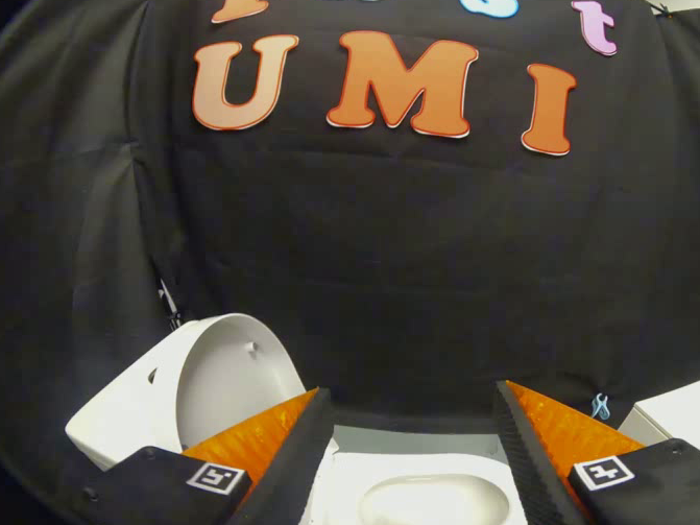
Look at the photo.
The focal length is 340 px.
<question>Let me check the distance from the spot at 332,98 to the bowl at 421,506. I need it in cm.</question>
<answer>About 117.4 cm.</answer>
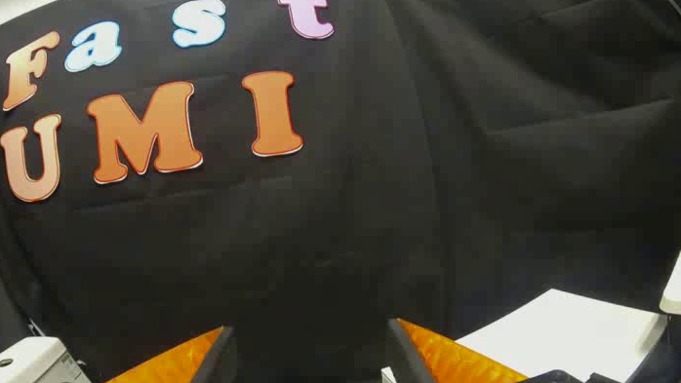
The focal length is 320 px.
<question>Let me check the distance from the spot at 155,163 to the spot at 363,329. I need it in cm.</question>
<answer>About 105.7 cm.</answer>
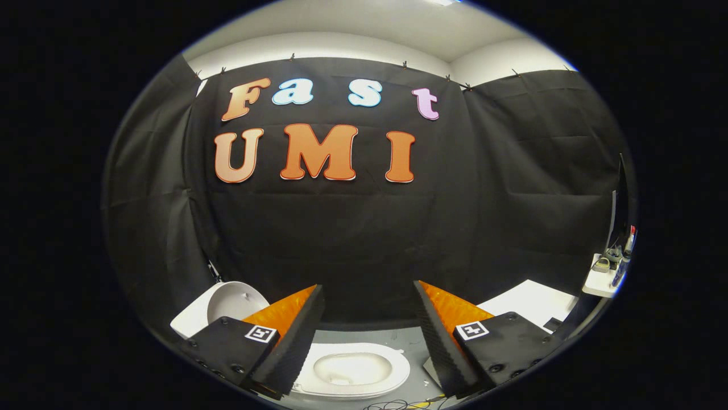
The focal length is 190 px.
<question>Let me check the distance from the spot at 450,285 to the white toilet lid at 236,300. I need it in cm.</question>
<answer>About 130.1 cm.</answer>
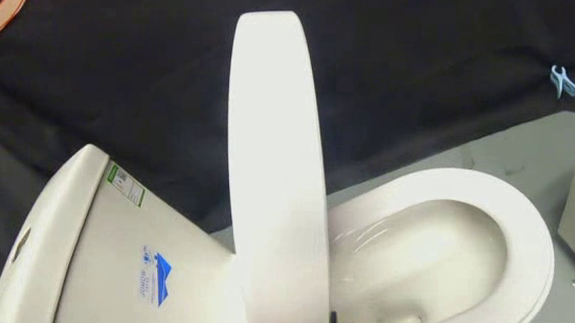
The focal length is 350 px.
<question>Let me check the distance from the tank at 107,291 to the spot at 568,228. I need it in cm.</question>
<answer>About 94.2 cm.</answer>
